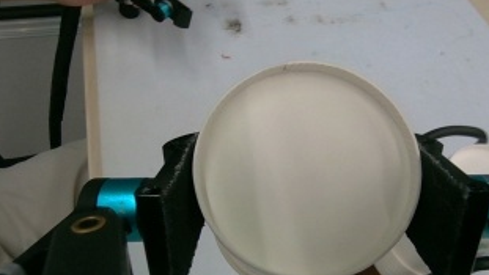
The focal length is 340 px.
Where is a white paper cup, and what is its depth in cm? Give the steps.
Pixel: (307, 156)
Edges: (207, 222), (404, 124)
Size in the image = sqrt((404 - 207)**2 + (222 - 124)**2) = 220 px
Physical size ~ 5.9 cm
Distance = focal length * physical size / size in the image = 340 * 5.9 / 220 = 9.1 cm
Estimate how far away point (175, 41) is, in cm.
41.2
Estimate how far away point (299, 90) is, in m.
0.098
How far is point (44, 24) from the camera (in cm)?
129.9
